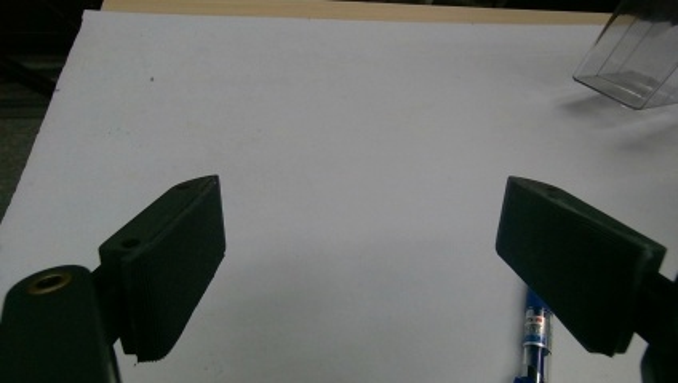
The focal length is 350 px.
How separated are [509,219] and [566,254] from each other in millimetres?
21

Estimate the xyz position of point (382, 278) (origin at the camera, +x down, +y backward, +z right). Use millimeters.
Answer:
(45, -181, 23)

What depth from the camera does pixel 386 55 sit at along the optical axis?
0.336 m

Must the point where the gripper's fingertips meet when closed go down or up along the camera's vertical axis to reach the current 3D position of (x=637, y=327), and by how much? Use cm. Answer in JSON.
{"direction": "down", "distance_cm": 2.6}

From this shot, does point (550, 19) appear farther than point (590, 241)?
Yes

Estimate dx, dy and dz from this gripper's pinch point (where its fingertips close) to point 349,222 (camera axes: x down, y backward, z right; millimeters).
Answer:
(16, -89, -4)

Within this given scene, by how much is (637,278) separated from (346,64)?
0.929 ft

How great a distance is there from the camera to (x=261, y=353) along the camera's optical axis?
0.490 feet

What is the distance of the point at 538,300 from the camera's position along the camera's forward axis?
0.577 feet

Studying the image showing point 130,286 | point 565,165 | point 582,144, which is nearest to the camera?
point 130,286

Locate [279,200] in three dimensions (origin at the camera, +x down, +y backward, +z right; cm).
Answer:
(0.5, -20.3, -3.5)

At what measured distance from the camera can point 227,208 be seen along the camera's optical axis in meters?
0.194

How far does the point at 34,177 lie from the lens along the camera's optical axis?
0.616ft

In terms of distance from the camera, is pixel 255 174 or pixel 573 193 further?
pixel 573 193

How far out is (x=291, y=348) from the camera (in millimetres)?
153

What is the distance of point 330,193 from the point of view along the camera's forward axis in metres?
0.212

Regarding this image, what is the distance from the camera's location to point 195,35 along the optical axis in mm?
307

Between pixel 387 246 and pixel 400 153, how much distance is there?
0.260 feet

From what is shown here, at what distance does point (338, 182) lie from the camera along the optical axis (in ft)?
0.719

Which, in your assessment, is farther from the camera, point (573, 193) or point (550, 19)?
point (550, 19)

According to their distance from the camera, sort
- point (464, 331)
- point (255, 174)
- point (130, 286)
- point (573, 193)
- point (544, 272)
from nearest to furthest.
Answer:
point (130, 286) → point (544, 272) → point (464, 331) → point (255, 174) → point (573, 193)

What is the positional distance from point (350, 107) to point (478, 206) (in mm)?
121

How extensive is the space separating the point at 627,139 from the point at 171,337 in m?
0.377

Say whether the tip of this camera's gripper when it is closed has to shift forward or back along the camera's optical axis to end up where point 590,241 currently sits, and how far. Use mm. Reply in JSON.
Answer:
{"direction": "back", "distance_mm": 36}

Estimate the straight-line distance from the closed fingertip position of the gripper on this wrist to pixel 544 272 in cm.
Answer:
5.2

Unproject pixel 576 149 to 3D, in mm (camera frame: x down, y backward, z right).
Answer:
(-35, -281, 193)

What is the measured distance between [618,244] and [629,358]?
15.2 cm
